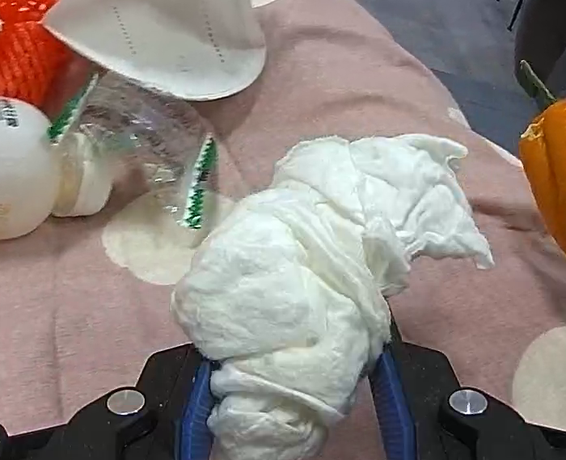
The spot at pixel <116, 252> has a depth from the camera of 20.6cm.
The range from the camera to the crumpled tissue located at <315, 273> is 9.8cm.
A string stretched from the crumpled tissue located at <315, 273> to the spot at pixel <470, 330> would measure 9.8cm.
The front-to-back separation from the spot at pixel <470, 330> back to the spot at pixel <167, 230> is 4.9cm.
In this image, the depth of the spot at pixel <439, 175> is roughly 11.1cm.
The photo places the spot at pixel <107, 206> at a depth of 22.9cm.
Measured point to point, the spot at pixel <167, 230> and the spot at pixel <63, 2> are 12.2cm apart.
The real-world distance between the spot at pixel <107, 206> and the spot at pixel <234, 312> is approximately 15.8cm.
